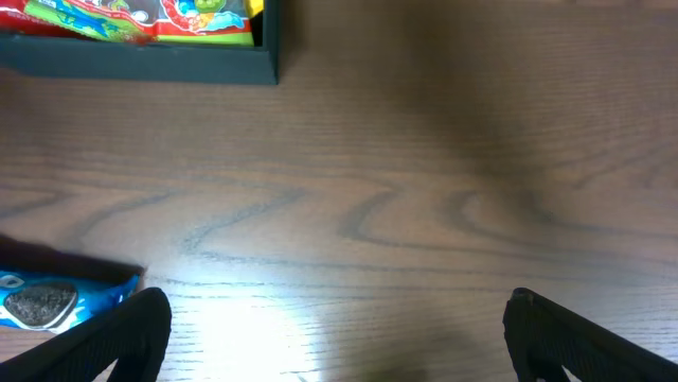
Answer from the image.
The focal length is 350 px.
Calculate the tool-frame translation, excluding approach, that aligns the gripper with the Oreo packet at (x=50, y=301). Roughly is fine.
21 cm to the left, 10 cm down
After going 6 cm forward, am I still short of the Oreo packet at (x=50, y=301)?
yes
